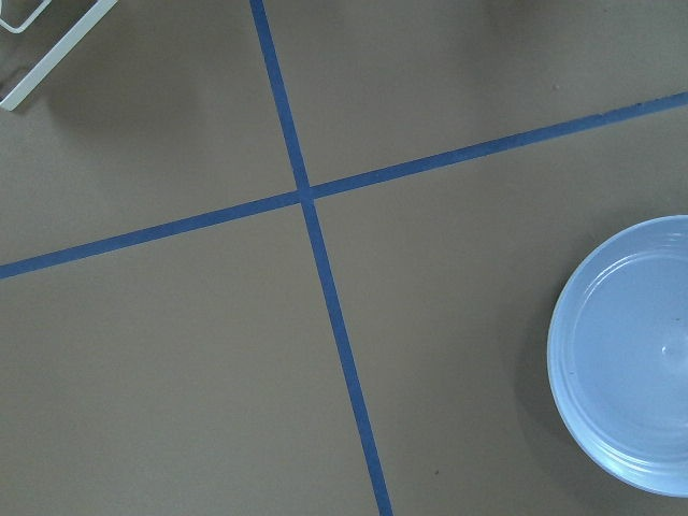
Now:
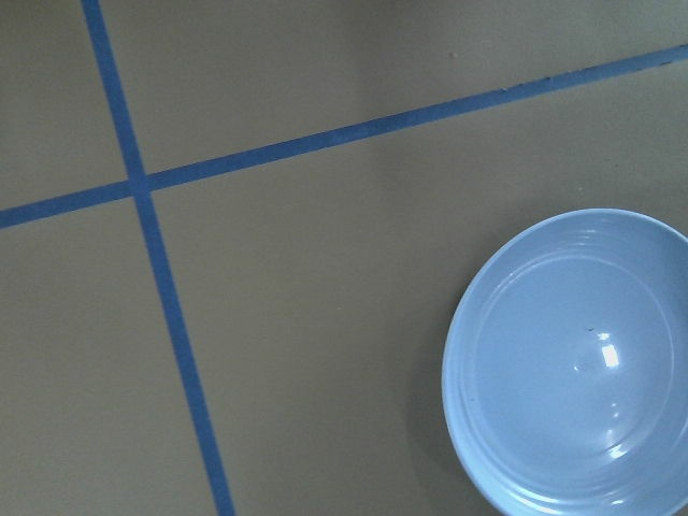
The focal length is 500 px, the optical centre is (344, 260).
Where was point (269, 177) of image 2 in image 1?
[404, 188]
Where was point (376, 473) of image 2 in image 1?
[487, 429]
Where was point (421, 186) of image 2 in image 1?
[528, 195]
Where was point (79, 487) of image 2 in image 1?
[256, 424]
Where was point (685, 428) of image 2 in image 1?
out of view
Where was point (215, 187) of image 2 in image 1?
[362, 196]
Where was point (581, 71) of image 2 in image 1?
[669, 97]
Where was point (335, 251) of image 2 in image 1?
[456, 247]
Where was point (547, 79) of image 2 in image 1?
[639, 104]
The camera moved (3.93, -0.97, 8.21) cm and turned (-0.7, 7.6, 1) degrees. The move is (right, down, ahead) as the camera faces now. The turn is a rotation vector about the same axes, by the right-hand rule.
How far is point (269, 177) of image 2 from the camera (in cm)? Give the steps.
In image 1: (404, 188)
Lens distortion: small
With the camera's turn undone = (404, 188) rotated by (0.7, -7.6, -1) degrees = (336, 182)
Shift in x = 336 − 269 = 67 px
Pixels from centre = 336 − 344 = -8 px
Depth = (focal length × move right − pixels from centre × move ahead) / shift = (500 × 3.93 − (-8) × 8.21) / 67 = (1965 − (-65.68)) / 67 = 2030.68 / 67 = 30.3 cm
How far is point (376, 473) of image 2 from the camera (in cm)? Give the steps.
In image 1: (487, 429)
Lens distortion: small
With the camera's turn undone = (487, 429) rotated by (0.7, -7.6, -1) degrees = (420, 416)
Shift in y = 416 − 473 = -57 px
Pixels from centre = 416 − 260 = 156 px
Depth = (focal length × move down − pixels from centre × move ahead) / shift = (500 × (-0.97) − 156 × 8.21) / (-57) = (-485 − 1280.76) / (-57) = -1765.76 / (-57) = 31.0 cm
